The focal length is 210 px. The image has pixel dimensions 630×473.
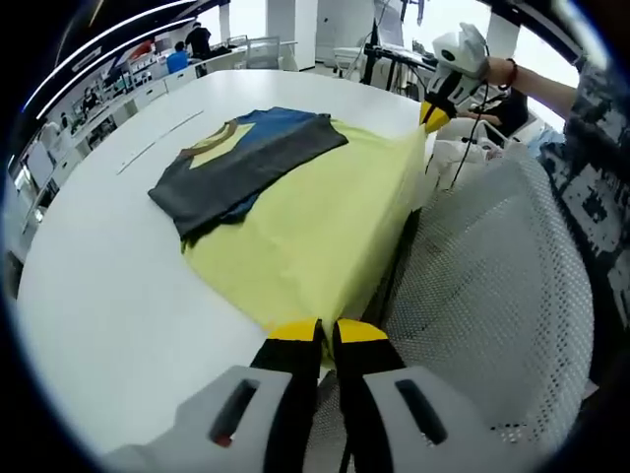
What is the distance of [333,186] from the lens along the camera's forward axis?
0.875 feet

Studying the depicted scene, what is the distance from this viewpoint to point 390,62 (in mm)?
1270

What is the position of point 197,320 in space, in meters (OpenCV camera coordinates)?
(-0.124, 0.088, 0.162)

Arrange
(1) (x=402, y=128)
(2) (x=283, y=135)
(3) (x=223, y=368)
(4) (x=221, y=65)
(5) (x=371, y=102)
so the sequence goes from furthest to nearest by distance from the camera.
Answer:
(4) (x=221, y=65) > (5) (x=371, y=102) > (1) (x=402, y=128) > (2) (x=283, y=135) > (3) (x=223, y=368)

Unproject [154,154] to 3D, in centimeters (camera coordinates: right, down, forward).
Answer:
(-37.9, -17.1, 32.3)

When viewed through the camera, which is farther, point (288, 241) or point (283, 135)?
point (283, 135)

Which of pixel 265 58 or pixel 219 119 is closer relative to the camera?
pixel 219 119

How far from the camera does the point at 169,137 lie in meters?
0.361

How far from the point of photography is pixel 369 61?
69.4 cm

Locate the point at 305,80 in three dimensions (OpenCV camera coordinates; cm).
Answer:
(-6.4, -51.9, 57.8)

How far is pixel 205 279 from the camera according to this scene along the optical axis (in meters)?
0.187

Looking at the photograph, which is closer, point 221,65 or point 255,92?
point 255,92

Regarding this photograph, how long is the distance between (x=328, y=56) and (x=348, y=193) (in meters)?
5.422

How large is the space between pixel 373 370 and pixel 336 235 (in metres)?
0.158

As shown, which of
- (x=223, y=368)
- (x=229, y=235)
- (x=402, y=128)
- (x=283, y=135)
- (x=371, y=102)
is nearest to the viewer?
(x=223, y=368)

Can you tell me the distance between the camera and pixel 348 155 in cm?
31.2

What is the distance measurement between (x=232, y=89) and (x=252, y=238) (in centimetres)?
63.9

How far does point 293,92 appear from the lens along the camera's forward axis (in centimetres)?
49.3

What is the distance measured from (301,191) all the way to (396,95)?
1.834 feet

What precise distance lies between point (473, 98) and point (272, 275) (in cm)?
36.9

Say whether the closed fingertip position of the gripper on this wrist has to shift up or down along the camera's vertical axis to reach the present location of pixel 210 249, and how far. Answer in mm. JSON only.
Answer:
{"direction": "up", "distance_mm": 30}

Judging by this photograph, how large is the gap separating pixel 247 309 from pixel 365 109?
1.567 feet

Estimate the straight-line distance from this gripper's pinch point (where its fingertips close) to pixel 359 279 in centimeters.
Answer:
3.6

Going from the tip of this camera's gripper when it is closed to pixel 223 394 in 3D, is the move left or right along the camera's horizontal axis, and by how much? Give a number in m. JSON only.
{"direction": "left", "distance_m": 0.029}

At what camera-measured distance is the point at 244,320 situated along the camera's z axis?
169 mm

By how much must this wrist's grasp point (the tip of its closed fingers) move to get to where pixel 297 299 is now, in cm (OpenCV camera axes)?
(-2.2, 1.1, 5.8)

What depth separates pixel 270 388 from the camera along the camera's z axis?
1.99 inches
